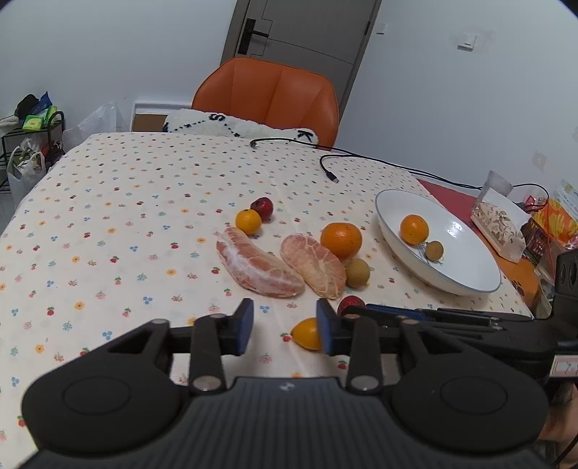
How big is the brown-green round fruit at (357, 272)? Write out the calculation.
Real span ≈ 2.9 cm
Opposite edges: (356, 257), (359, 288)
Span in the image = sqrt((359 - 356)^2 + (288 - 257)^2) = 31 px
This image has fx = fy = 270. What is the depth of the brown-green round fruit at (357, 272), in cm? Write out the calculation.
Distance = focal length * real span / span in the image = 270 * 2.9 / 31 = 25.3 cm
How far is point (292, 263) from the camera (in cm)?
24.1
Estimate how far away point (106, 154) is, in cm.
32.0
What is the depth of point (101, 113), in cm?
107.3
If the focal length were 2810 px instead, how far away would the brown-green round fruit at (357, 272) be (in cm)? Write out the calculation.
Distance = focal length * real span / span in the image = 2810 * 2.9 / 31 = 262.9 cm
